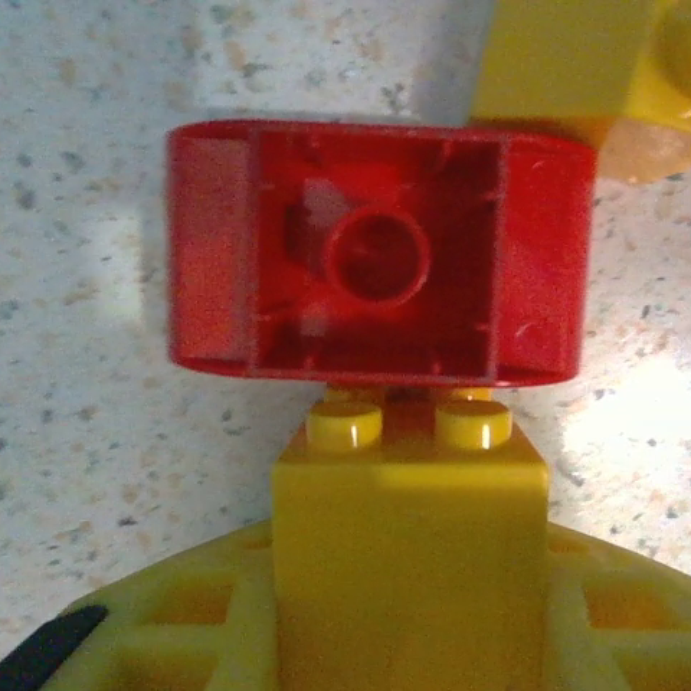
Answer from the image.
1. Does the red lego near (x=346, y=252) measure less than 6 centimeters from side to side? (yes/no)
yes
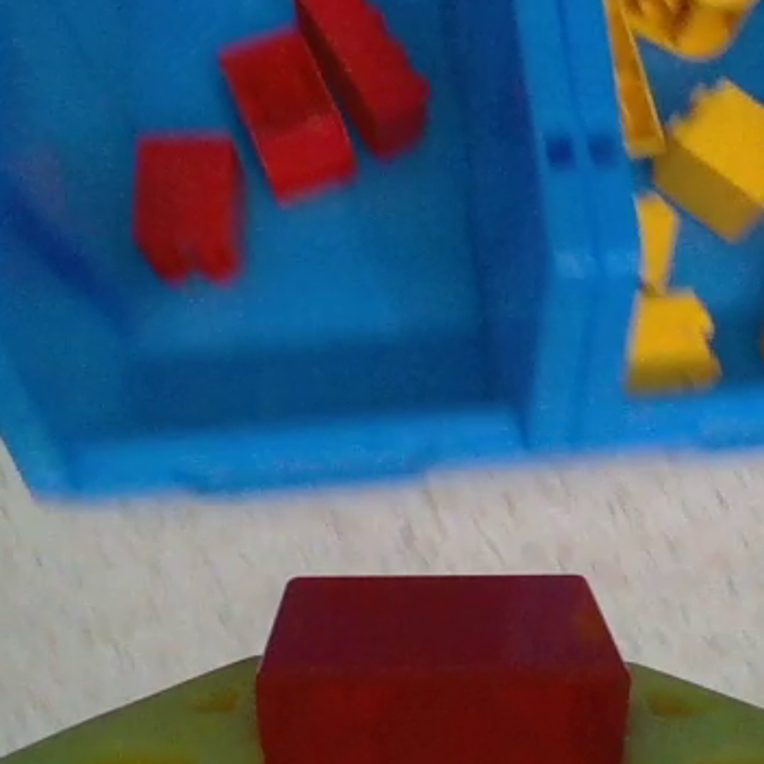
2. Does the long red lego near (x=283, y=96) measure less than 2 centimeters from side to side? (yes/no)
no
